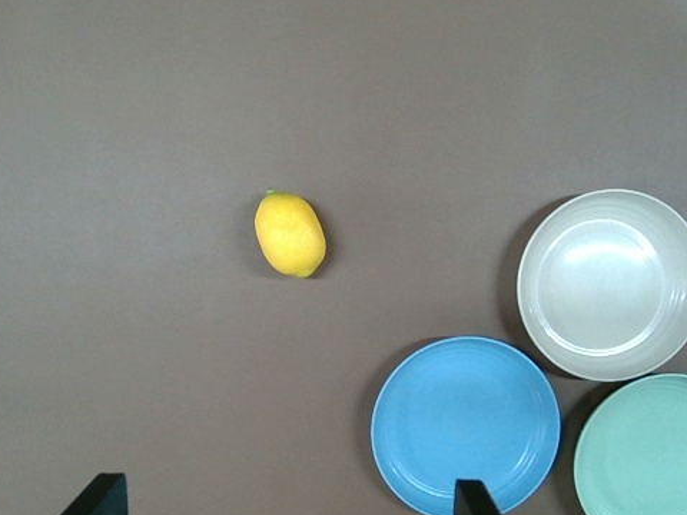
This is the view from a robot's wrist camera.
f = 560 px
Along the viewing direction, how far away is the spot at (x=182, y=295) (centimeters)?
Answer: 58.1 centimeters
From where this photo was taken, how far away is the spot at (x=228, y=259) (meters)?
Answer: 0.583 meters
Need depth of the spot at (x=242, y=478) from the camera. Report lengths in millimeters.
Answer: 583 millimeters
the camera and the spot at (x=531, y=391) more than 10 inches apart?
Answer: yep
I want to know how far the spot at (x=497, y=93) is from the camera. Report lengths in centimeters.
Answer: 59.5 centimeters
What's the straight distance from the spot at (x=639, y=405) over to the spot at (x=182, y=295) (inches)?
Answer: 19.8 inches
